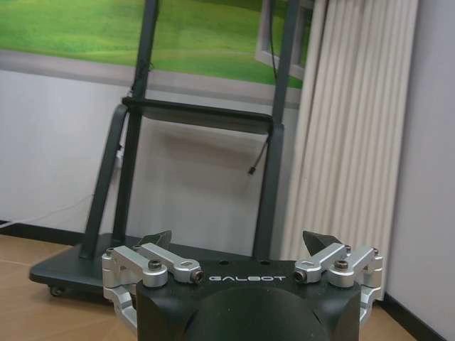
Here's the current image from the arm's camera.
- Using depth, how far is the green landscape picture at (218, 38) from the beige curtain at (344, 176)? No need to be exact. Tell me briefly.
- Somewhere around 738 mm.
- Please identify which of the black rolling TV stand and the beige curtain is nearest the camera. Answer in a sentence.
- I'd say the black rolling TV stand.
